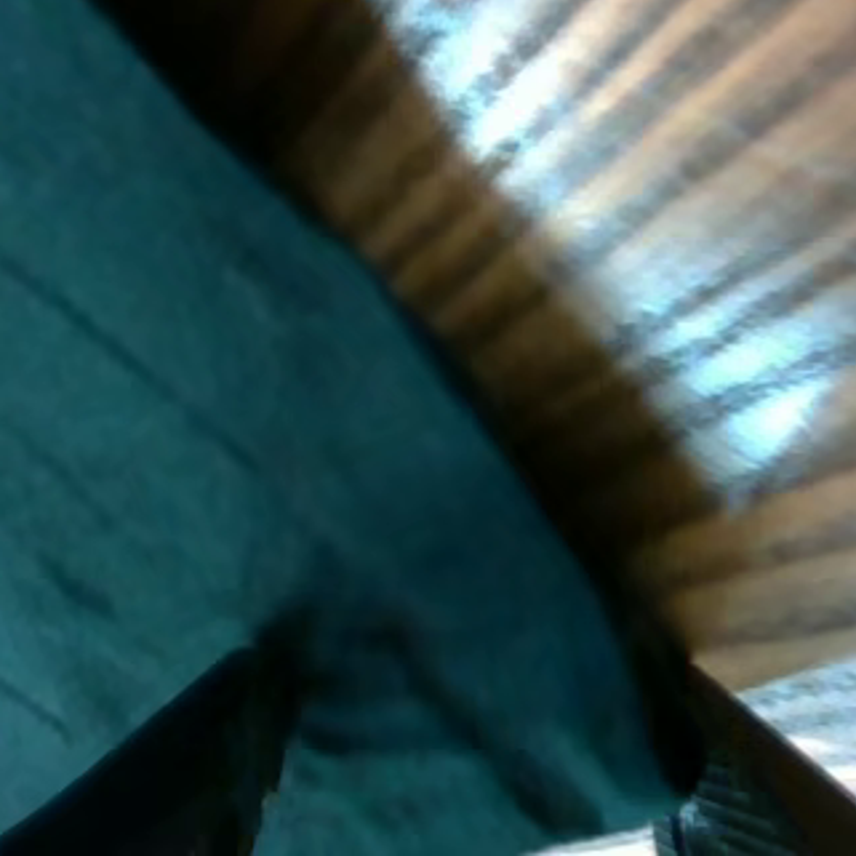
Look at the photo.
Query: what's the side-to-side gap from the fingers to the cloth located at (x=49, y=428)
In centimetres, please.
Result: 4.6 cm to the left
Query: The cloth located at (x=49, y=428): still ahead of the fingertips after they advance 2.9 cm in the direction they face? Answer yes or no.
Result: no
